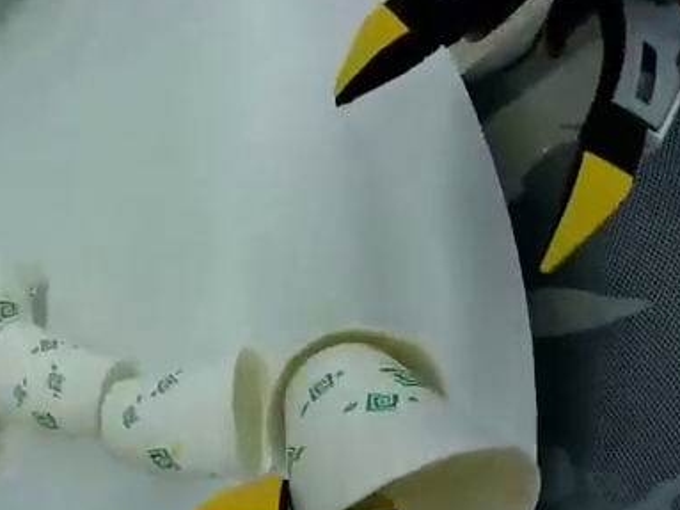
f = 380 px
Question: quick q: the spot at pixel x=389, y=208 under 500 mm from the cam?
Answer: yes

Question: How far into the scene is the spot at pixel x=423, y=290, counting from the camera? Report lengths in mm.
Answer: roughly 244 mm

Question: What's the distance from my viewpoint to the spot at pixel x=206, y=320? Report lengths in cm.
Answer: roughly 22.8 cm

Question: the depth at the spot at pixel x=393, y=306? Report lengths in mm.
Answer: roughly 240 mm

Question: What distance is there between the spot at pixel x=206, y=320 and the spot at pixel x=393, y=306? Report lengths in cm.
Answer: roughly 12.0 cm

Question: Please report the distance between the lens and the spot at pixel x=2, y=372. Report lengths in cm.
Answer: roughly 14.4 cm

